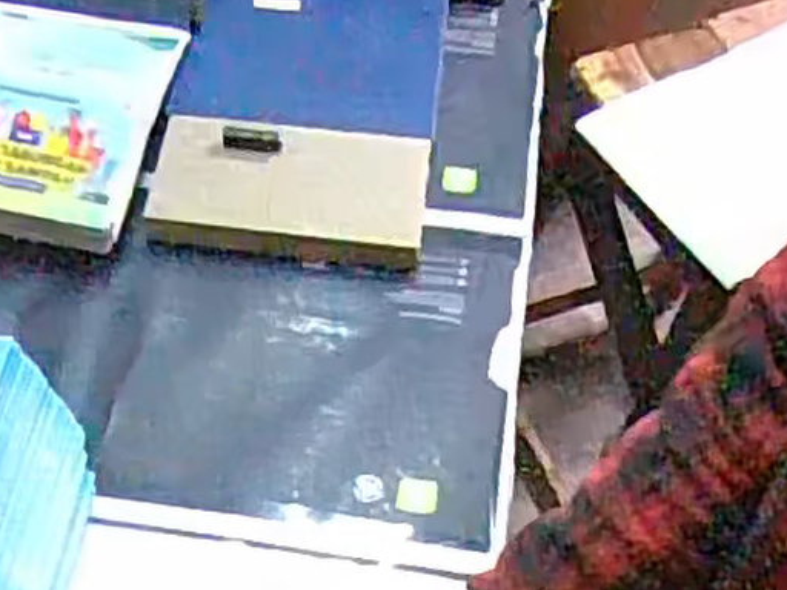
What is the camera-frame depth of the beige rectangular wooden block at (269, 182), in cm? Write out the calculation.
Opposite edges: (148, 178), (425, 205)
Physical size parallel to the image plane ≈ 21.0 cm
Apparent size = √((425 − 148)² + (205 − 178)²) = 278 px
Focal length ≈ 1110 px
Distance from the camera = focal length × physical size / apparent size = 1110 × 21.0 / 278 = 83.8 cm
